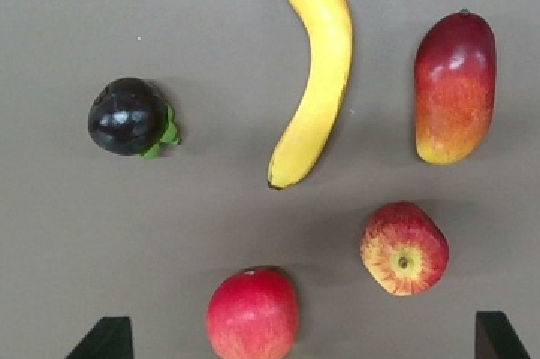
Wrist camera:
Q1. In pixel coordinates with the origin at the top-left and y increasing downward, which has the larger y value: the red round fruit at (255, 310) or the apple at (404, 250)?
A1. the red round fruit

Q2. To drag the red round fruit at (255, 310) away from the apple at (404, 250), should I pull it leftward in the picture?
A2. yes

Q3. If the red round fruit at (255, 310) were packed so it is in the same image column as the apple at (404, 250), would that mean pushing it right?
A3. yes

